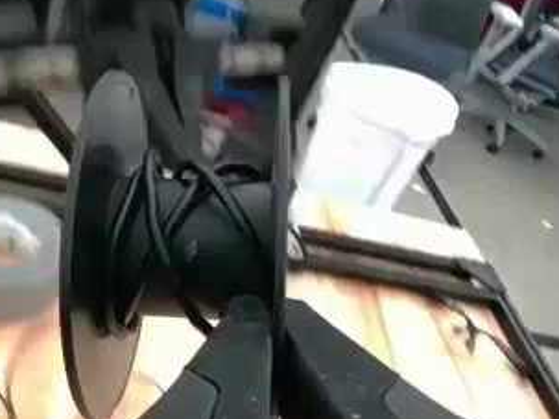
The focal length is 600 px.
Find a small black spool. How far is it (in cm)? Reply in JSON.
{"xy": [224, 240], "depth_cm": 12.1}
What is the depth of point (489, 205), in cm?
290.7
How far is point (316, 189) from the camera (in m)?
2.022
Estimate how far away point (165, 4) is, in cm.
30.3
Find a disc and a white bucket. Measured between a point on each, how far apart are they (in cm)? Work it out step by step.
Disc: at (113, 133), depth ≈ 12.7 cm
White bucket: at (388, 113), depth ≈ 178.0 cm
Difference in the image plane ≈ 61.0 cm
Depth difference = 178.0 - 12.7 = 165.3 cm
Distance = √(difference in the image plane² + depth difference²) = √(61.0² + 165.3²) = 176.2 cm
